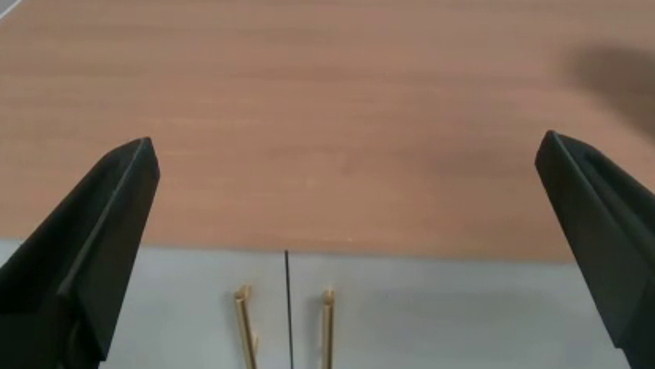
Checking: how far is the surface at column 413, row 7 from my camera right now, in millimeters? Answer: 756 millimeters.
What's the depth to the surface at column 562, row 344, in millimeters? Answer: 533 millimeters.
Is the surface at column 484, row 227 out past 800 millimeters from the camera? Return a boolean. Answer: False
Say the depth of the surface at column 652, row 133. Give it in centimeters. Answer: 53.3 centimeters.
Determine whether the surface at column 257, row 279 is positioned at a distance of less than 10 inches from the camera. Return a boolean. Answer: False
